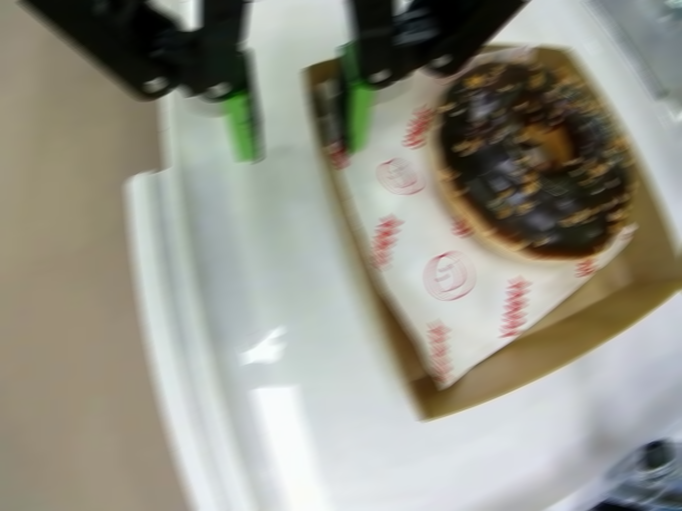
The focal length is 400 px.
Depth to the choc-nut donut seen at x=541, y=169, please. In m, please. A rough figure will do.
around 0.14 m
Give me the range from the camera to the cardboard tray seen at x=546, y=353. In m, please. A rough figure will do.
around 0.14 m
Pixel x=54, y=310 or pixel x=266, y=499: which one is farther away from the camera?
pixel x=54, y=310
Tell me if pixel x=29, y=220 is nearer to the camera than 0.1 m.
no
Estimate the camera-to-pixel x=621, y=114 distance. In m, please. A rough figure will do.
around 0.20 m
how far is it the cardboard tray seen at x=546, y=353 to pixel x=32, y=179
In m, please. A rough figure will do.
around 0.24 m
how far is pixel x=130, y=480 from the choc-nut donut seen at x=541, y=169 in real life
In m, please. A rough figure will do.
around 0.20 m
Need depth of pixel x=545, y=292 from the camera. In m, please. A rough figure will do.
around 0.15 m
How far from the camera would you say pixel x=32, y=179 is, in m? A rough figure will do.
around 0.16 m
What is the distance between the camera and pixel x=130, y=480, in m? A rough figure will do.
around 0.13 m
